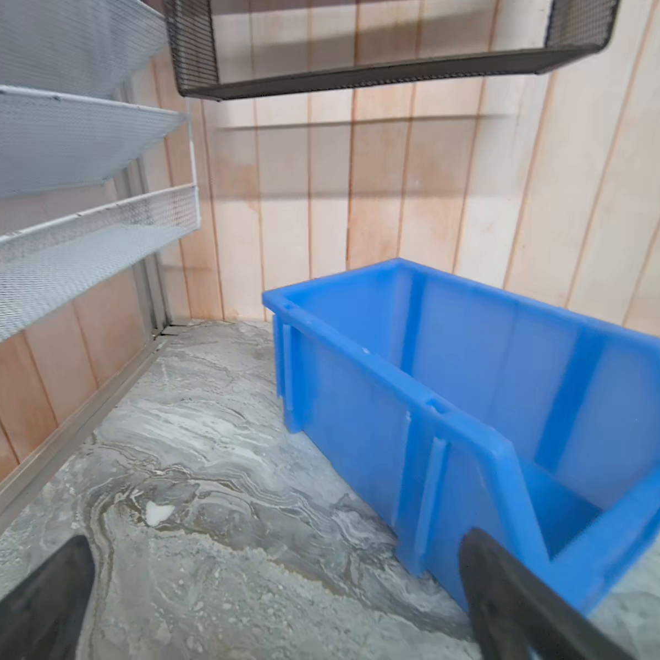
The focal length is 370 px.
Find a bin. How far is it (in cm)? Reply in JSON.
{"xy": [490, 411], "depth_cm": 30.5}
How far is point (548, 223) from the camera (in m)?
0.442
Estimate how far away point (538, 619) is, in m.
0.068
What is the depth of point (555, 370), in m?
0.253
